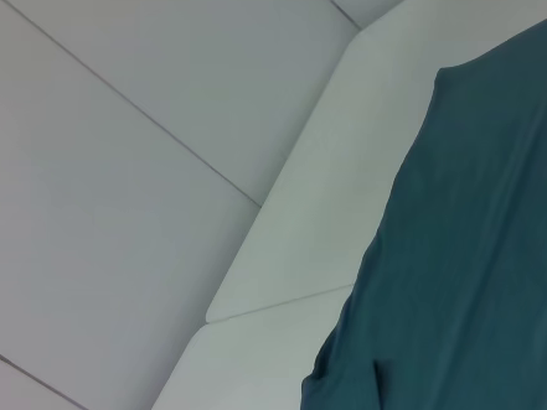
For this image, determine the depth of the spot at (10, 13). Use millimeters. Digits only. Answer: 978
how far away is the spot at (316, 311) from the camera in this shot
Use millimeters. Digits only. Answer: 759
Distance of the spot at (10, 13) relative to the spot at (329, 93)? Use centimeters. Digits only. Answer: 47.4
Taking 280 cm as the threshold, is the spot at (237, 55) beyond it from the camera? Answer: no
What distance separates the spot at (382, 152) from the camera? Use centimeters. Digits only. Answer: 88.0
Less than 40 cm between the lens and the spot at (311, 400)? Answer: no
